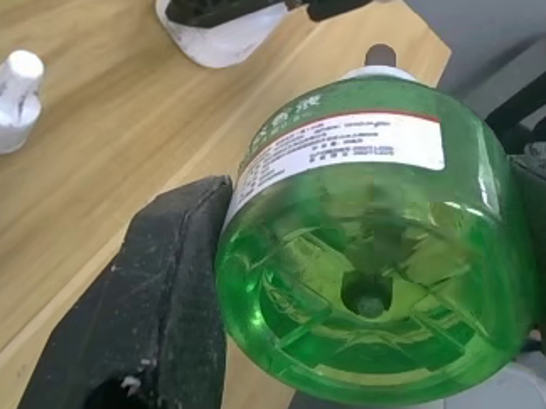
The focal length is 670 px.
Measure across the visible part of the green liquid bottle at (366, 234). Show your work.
True size ≈ 4.7 cm
Opposite edges: (334, 83), (403, 404)
Apparent size = √((403 - 334)² + (404 - 83)²) = 328 px
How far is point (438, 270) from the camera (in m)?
0.082
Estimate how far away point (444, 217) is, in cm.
7.8
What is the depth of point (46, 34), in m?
0.302
